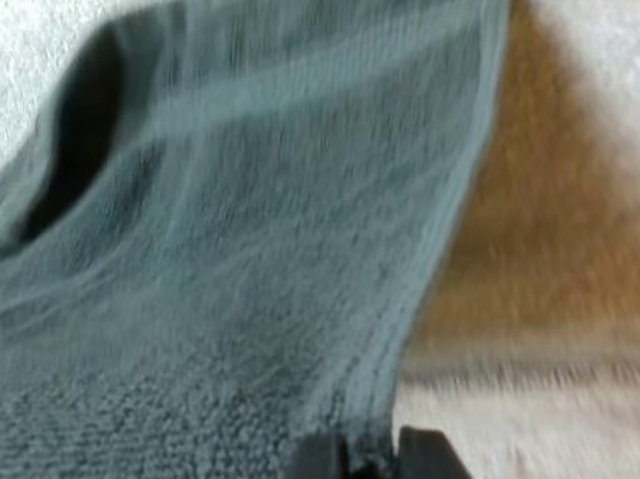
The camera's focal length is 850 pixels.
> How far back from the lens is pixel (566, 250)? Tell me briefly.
Its depth is about 276 millimeters.
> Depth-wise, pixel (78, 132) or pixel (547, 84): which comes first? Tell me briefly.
Pixel (547, 84) is in front.
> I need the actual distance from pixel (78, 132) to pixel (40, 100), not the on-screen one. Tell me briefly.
approx 31 millimeters
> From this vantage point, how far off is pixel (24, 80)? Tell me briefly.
The depth is 409 millimeters.
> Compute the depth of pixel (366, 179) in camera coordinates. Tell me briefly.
Close to 309 millimeters.
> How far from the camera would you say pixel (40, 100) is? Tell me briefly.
Looks like 403 millimeters.
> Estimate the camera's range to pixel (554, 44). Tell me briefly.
286 millimeters, roughly.
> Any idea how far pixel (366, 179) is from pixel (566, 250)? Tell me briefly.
75 millimeters or so.
